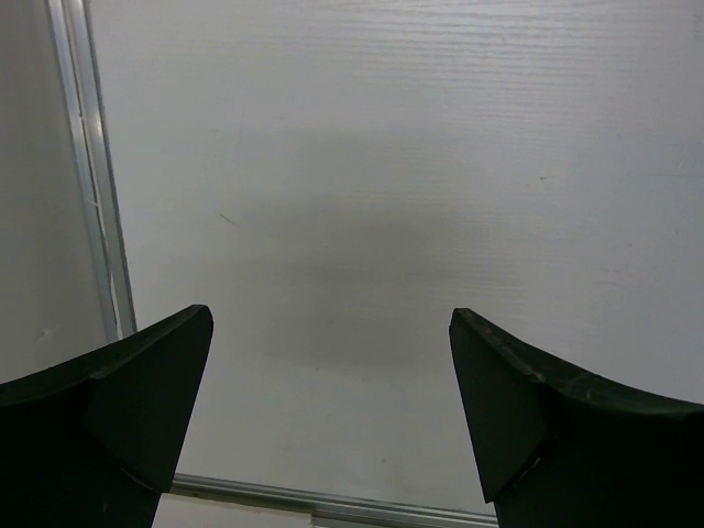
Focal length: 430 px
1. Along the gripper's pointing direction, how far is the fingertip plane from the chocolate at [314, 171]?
no chocolate in this image
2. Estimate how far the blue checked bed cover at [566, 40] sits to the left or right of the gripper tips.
no blue checked bed cover in view
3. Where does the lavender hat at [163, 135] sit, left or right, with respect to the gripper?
not visible
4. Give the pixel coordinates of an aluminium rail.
[94, 176]
